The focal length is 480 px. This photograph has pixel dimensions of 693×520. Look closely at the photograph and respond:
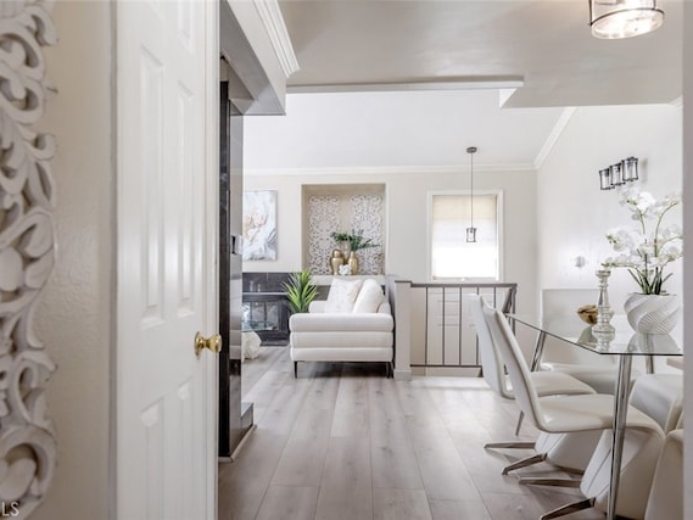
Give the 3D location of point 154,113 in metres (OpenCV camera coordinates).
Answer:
(-0.45, -0.34, 1.09)

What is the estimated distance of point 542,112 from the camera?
20.4 ft

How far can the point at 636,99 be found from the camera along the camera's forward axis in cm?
382

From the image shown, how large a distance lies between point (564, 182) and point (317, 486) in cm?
529

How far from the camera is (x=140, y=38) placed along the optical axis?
39.7 inches

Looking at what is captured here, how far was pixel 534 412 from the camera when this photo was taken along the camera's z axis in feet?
6.76

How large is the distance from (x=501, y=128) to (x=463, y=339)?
3.03m

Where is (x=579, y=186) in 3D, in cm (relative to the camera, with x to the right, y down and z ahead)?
(276, -87, 571)

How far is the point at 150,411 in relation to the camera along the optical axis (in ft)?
3.58

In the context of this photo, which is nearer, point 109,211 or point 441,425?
point 109,211

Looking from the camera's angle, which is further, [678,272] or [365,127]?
[365,127]

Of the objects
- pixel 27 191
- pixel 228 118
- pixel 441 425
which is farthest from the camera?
pixel 441 425

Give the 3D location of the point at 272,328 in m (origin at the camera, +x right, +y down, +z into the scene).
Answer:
(-1.08, 0.99, 6.89)

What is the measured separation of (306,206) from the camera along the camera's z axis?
791cm

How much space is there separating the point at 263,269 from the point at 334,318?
308 centimetres

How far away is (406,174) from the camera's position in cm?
753

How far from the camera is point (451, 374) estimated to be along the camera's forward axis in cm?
706

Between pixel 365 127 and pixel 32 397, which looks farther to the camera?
pixel 365 127

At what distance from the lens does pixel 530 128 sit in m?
6.54

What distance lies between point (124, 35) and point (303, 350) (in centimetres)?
403

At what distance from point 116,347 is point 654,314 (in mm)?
2451

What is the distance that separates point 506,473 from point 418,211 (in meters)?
5.32

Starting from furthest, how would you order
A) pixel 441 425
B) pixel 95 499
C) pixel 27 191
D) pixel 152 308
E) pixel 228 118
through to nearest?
pixel 441 425 → pixel 228 118 → pixel 152 308 → pixel 95 499 → pixel 27 191
